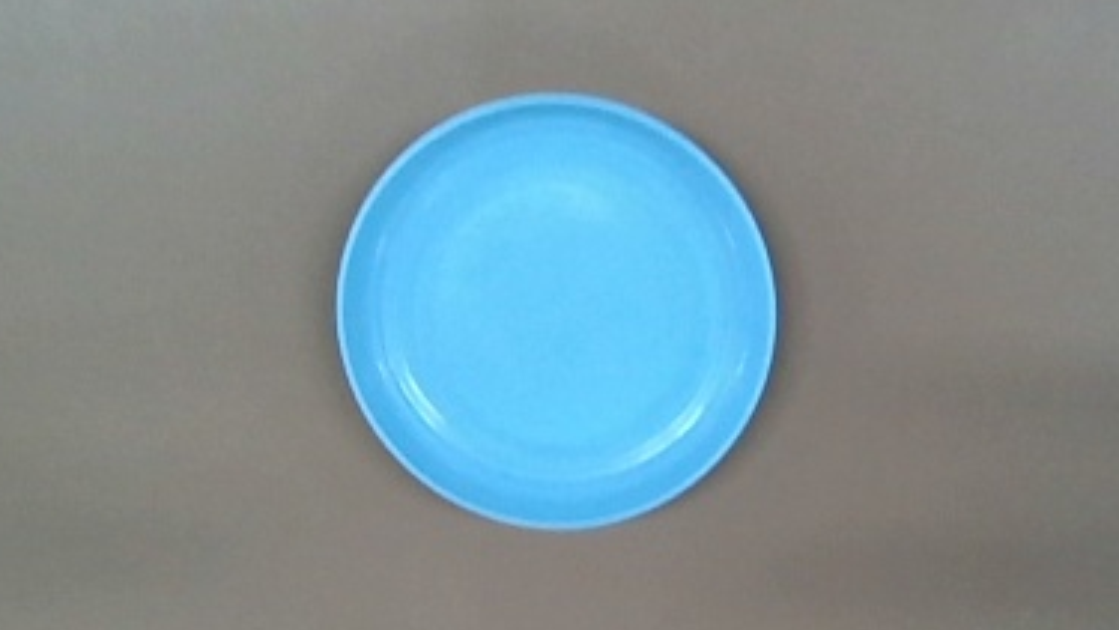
- 0.5 m: is the blue plate wider than that?
A) Yes B) No
- B
- depth from camera for the blue plate
A) 1.139 m B) 2.419 m C) 0.537 m
- C
